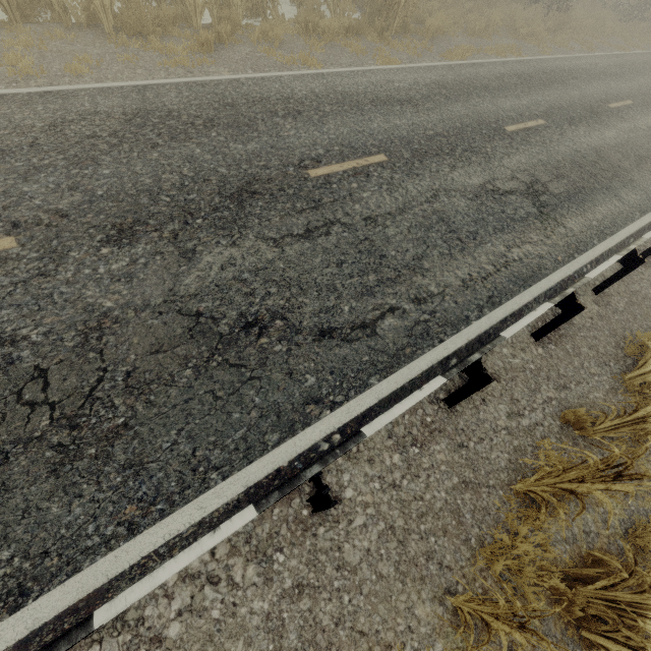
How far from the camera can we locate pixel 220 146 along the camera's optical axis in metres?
5.47

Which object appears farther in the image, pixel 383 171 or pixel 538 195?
pixel 538 195

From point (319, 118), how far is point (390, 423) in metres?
6.13

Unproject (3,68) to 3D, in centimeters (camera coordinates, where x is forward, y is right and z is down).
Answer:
(590, -583, -465)

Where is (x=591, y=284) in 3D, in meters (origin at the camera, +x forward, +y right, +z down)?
(5.86, 4.79, -0.74)

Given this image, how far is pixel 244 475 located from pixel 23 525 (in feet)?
5.58

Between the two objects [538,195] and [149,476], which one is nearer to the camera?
[149,476]

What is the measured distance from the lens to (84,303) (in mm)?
3549

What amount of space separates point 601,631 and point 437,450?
6.44 ft

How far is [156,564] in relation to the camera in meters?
2.68

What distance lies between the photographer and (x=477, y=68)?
1030 centimetres

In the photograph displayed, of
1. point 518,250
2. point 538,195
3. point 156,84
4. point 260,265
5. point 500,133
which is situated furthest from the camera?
point 500,133

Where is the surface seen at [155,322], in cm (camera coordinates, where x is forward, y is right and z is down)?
(361, -189, -3)

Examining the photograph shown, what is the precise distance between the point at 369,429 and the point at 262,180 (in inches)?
168

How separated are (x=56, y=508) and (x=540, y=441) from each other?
5000mm

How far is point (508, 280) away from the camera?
17.3 ft

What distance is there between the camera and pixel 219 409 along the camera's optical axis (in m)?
3.31

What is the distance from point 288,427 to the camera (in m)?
3.38

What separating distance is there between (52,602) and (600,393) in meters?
6.45

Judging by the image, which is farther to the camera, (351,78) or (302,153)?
(351,78)

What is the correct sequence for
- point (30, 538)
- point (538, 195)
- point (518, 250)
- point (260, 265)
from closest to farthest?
point (30, 538)
point (260, 265)
point (518, 250)
point (538, 195)

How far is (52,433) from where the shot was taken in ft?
9.51

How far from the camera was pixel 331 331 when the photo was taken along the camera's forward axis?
13.3ft
